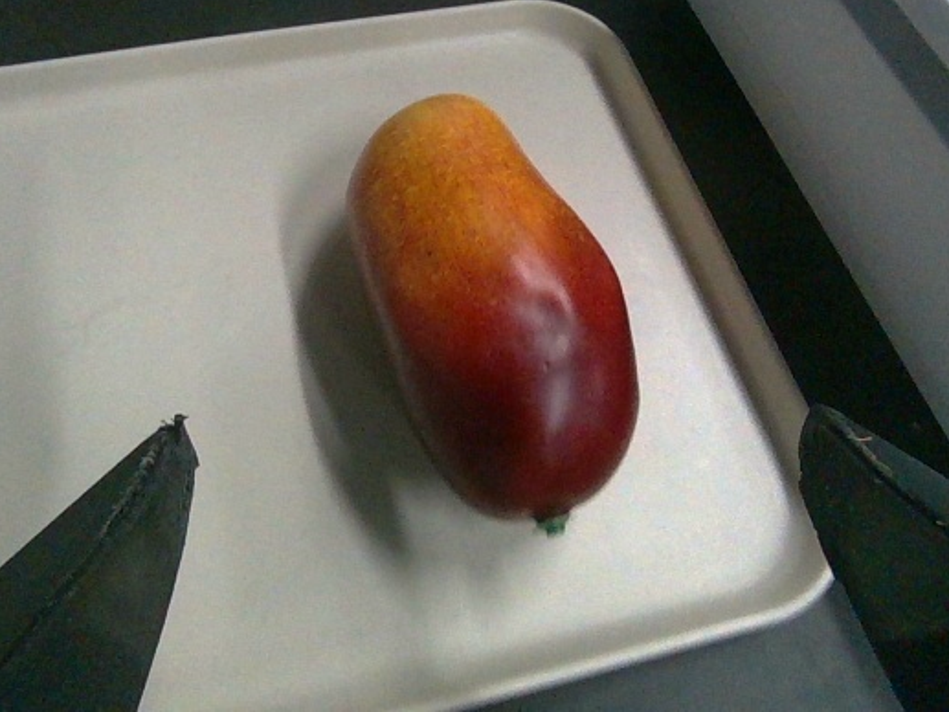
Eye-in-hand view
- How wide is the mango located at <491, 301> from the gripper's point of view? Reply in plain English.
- I'd estimate 57mm.
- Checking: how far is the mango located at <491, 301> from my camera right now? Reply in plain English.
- Maybe 160mm.
